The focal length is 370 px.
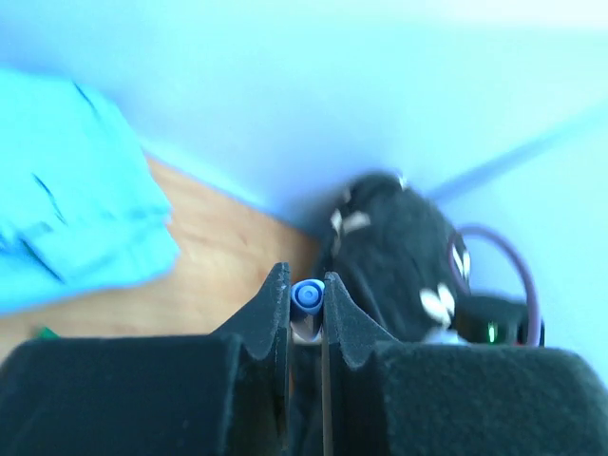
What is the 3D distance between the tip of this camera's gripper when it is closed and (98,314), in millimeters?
296

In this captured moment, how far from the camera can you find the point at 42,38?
38.3 centimetres

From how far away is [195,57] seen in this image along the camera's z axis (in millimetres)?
453

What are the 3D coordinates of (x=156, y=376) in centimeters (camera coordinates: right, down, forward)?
(-1.3, 1.3, 3.2)

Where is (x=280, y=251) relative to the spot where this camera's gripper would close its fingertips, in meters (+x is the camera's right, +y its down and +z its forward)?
(-0.057, 0.021, 0.591)

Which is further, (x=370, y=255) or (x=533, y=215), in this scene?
(x=533, y=215)

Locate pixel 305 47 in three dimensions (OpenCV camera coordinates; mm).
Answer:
(-6, -244, 489)

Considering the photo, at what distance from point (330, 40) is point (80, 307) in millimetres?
432

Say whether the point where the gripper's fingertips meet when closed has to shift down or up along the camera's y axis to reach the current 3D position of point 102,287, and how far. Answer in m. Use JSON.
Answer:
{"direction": "down", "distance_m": 0.034}

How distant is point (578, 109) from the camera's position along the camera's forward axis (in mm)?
826

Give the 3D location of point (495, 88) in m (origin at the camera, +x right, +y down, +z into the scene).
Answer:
(0.343, -0.264, 0.679)

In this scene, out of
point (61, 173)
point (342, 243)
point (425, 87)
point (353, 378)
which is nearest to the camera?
point (353, 378)

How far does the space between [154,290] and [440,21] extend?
52.2 cm

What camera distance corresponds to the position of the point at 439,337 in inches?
21.86

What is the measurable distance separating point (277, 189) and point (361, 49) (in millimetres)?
312

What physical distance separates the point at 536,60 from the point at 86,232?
2.439ft

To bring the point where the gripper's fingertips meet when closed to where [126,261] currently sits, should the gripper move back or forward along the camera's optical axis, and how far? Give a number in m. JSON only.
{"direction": "forward", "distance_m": 0.232}

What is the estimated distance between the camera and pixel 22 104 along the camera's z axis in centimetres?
35.0

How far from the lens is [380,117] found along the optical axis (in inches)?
25.63

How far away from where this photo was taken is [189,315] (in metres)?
0.455

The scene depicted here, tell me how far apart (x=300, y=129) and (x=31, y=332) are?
0.458 m

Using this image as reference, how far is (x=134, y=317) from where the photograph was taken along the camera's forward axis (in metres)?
0.388

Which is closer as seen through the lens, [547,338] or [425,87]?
[425,87]

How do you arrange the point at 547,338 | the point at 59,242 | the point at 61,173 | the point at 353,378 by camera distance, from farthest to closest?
the point at 547,338, the point at 61,173, the point at 59,242, the point at 353,378

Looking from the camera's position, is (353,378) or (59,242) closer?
(353,378)

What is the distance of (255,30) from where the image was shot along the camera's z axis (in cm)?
44.8

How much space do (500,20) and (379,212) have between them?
0.357 metres
